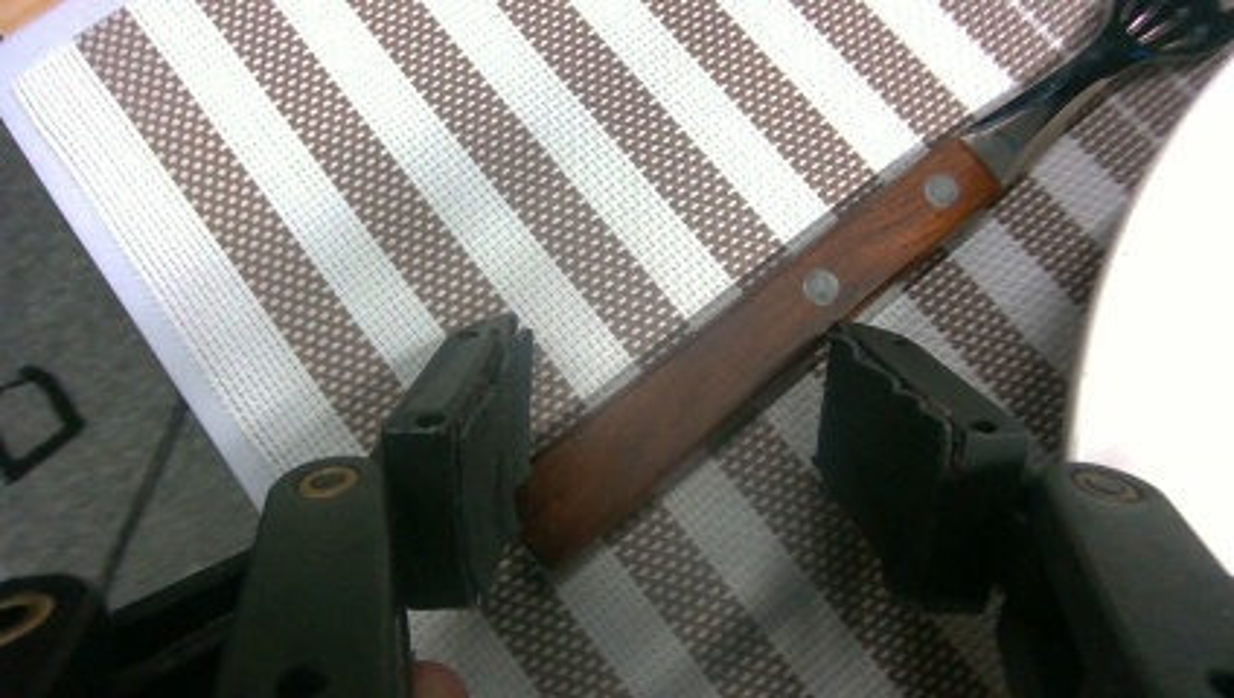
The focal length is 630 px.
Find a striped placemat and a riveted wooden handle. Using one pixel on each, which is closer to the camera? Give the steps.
Striped placemat: at (373, 173), depth ≈ 11.5 cm
Riveted wooden handle: at (598, 472), depth ≈ 8.8 cm
Depths: 8.8 < 11.5
Answer: riveted wooden handle
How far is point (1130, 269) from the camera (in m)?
0.076
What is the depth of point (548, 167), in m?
0.116
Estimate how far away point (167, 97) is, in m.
0.117
